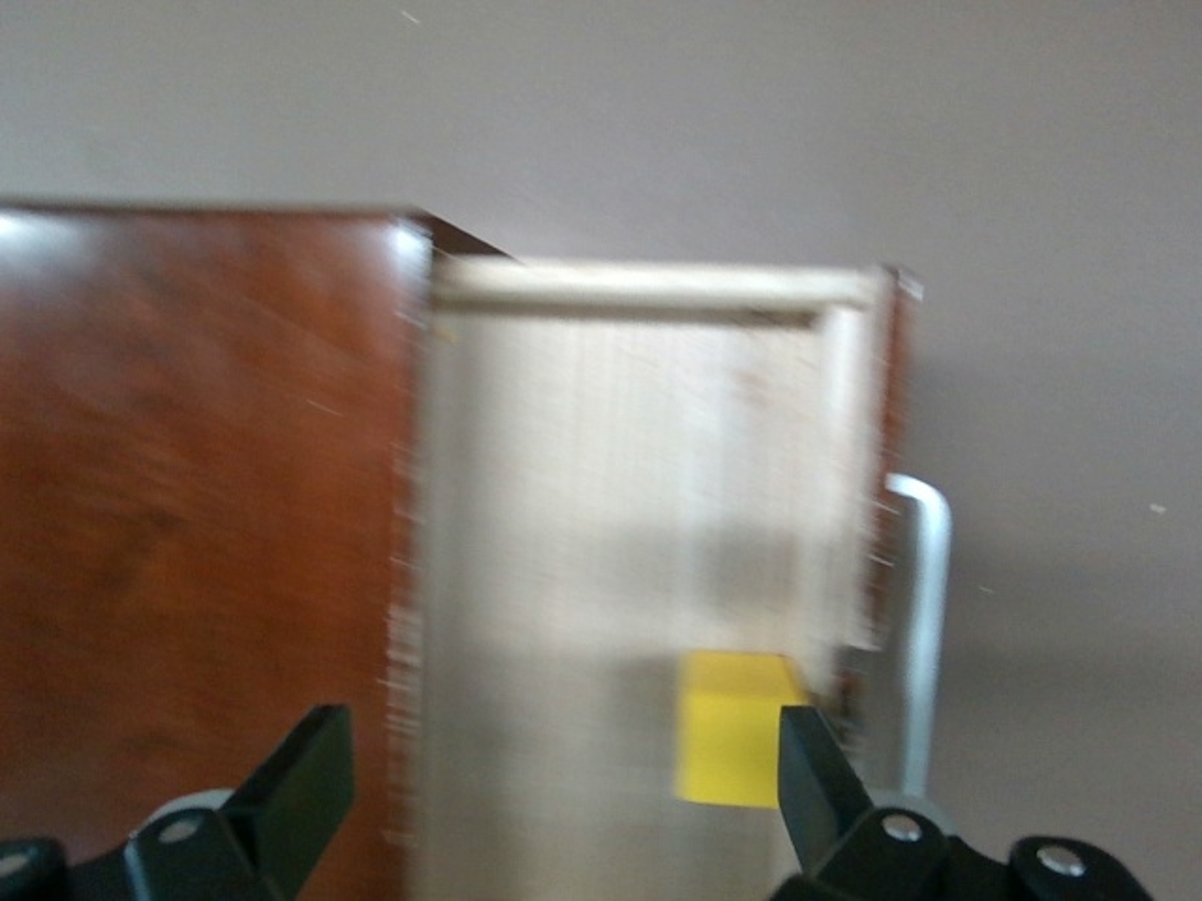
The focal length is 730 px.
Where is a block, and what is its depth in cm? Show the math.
Location: (733, 725)
Edge pixels: (735, 806), (746, 653)
Apparent span = √((746 - 735)² + (806 - 653)²) = 153 px
Real span ≈ 6.6 cm
Distance = focal length × real span / apparent span = 730 × 6.6 / 153 = 31.5 cm
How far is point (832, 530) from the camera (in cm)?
32.0
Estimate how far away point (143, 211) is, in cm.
26.3
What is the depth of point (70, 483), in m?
0.280
